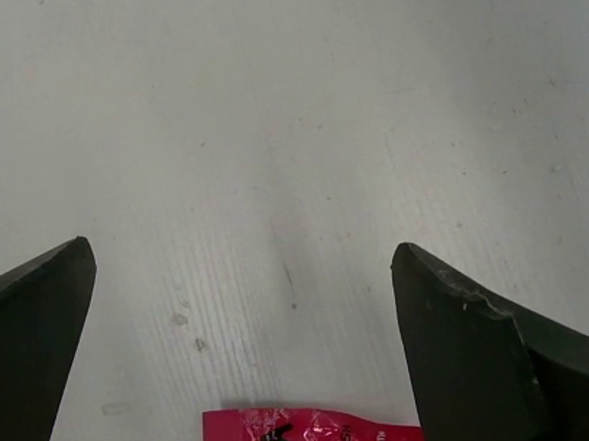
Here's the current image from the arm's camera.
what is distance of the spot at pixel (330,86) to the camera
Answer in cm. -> 27.2
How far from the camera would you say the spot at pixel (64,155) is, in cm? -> 28.6
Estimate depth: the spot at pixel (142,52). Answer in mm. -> 286
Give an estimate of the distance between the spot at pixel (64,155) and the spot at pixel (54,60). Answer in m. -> 0.053
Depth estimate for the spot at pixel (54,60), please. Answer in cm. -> 29.2
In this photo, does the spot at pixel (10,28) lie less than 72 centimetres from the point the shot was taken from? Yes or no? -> Yes
